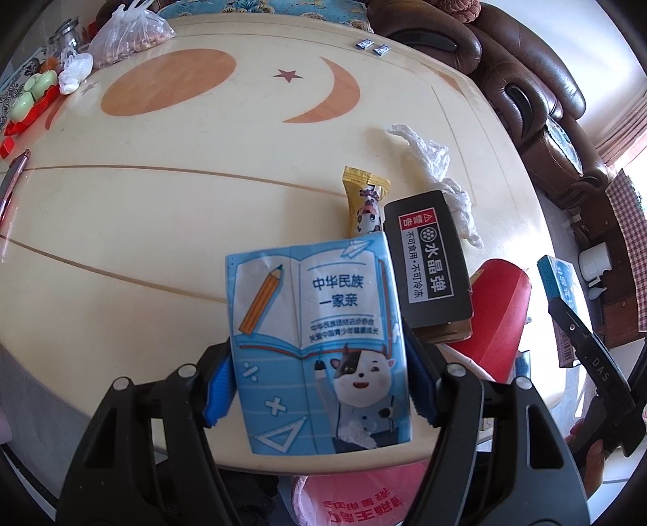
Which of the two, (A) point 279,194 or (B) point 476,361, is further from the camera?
(A) point 279,194

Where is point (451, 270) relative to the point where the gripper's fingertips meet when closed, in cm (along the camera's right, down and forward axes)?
(7.8, -2.9, 0.8)

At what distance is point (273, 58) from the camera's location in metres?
0.272

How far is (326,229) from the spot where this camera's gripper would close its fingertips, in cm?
8.3

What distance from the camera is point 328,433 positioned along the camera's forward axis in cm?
7.3

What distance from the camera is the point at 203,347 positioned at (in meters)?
0.140

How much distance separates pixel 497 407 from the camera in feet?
0.187

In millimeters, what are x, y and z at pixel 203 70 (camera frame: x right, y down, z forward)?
(-163, -257, 235)

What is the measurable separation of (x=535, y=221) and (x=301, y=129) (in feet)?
1.219

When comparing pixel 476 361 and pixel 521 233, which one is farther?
pixel 521 233

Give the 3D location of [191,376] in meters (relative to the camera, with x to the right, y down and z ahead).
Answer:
(-0.045, 0.039, 0.069)

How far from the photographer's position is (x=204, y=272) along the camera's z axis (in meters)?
0.157

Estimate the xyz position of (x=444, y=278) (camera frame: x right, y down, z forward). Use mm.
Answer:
(73, 11, 138)

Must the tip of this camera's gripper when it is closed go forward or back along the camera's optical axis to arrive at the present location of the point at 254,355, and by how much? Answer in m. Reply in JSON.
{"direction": "back", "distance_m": 0.048}

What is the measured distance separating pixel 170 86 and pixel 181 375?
0.333 m

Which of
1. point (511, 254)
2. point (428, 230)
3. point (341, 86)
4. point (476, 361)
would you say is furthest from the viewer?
point (341, 86)

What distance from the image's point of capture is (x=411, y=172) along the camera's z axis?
0.778ft

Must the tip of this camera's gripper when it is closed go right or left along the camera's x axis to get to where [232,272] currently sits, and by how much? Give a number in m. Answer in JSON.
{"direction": "left", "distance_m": 0.035}

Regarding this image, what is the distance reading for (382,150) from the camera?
0.238 metres

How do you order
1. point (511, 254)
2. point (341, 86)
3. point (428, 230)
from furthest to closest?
1. point (341, 86)
2. point (511, 254)
3. point (428, 230)

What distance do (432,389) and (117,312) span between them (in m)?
0.193

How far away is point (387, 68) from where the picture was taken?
0.332 m

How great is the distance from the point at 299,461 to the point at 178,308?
132mm

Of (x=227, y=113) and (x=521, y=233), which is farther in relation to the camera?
(x=521, y=233)

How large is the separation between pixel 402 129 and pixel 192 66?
30.4 cm

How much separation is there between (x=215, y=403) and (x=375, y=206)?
15.1 centimetres

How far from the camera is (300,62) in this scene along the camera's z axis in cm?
27.9
